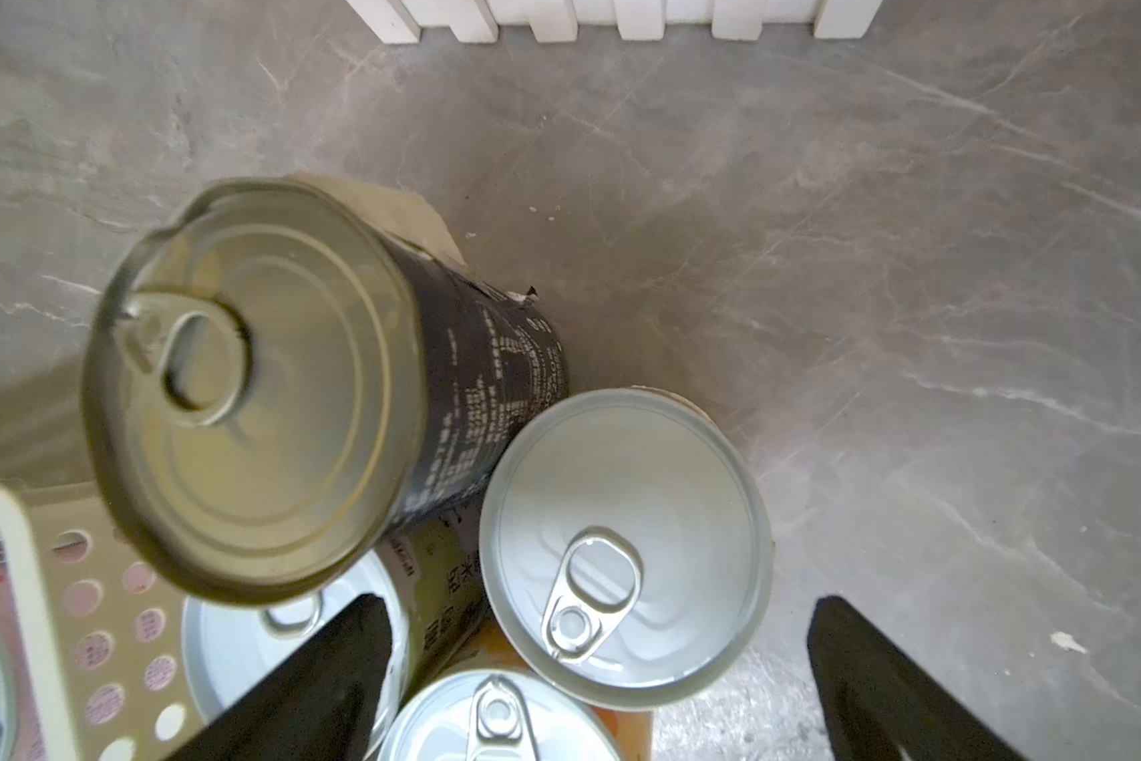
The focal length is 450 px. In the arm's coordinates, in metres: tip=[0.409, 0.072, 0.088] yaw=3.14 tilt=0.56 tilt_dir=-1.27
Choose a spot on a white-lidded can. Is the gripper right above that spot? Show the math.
White-lidded can: pixel (626, 550)
Going straight down, the gripper lands at: (609, 578)
Error right in the image ≈ 0.004 m
Error up in the image ≈ 0.007 m
Image right, in the arm's axes = (cos(yaw), sin(yaw)) = (cos(3.14), sin(3.14)) = (-1.000, 0.002)
Image up, in the arm's axes = (-sin(yaw), cos(yaw)) = (-0.002, -1.000)
Move = error right × image right + error up × image up = 0.004 × (-1.000, 0.002) + 0.007 × (-0.002, -1.000) = (-0.004, -0.007) m
New position = tip + move = (0.409, 0.072) + (-0.004, -0.007) = (0.405, 0.065) m
Length of the move = √((-0.004)² + (-0.007)²) = 0.008 m
Lined up (within 0.02 m)? 0.008 < 0.02, so yes
